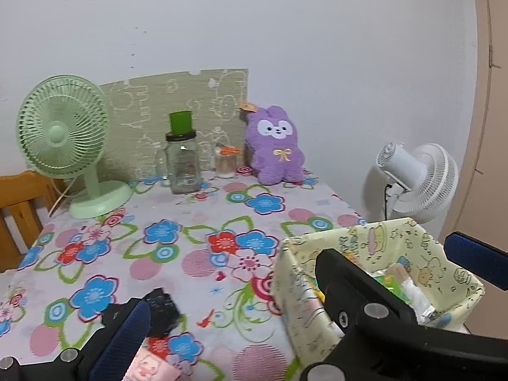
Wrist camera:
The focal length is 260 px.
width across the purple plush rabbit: 11.9 cm
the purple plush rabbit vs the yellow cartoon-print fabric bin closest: the yellow cartoon-print fabric bin
